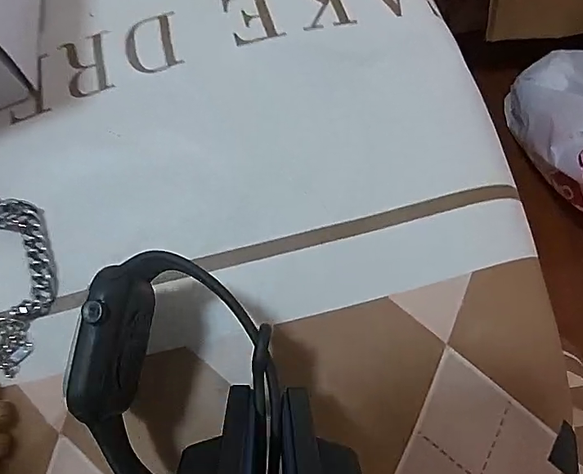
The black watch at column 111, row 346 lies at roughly 11.1cm from the camera.
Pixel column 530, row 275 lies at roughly 14.5cm from the camera.
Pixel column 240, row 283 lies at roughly 14.8cm from the camera.
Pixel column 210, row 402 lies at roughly 13.8cm from the camera.
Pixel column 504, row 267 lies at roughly 14.6cm from the camera.
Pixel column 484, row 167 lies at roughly 15.5cm from the camera.
